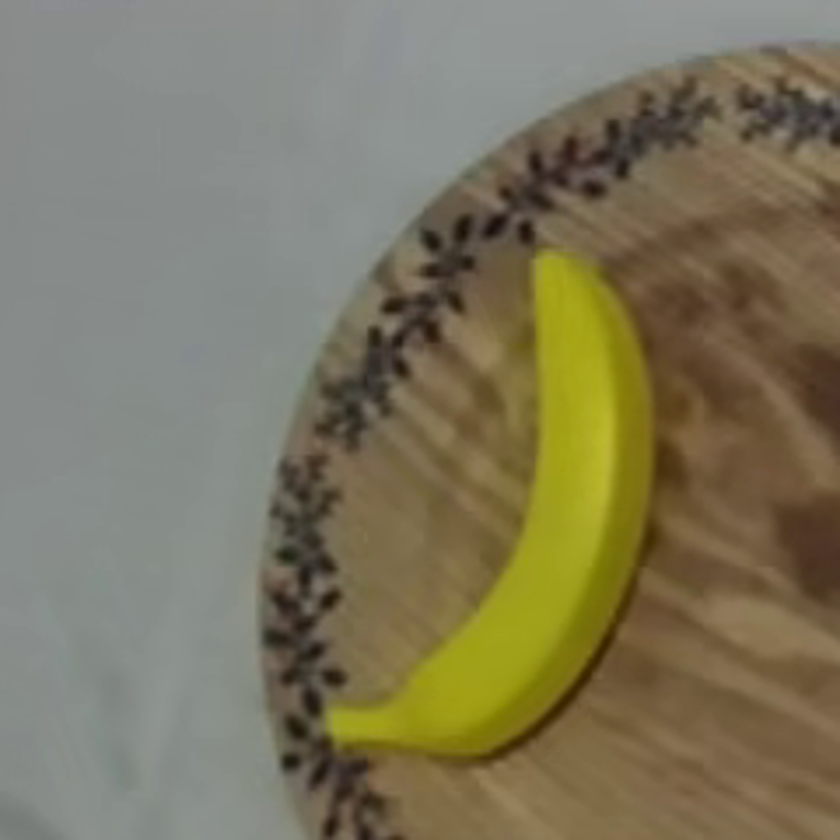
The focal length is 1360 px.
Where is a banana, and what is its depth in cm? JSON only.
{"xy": [505, 663], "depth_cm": 41.8}
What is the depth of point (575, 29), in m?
0.460
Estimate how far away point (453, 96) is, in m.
0.474
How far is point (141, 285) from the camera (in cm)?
51.3
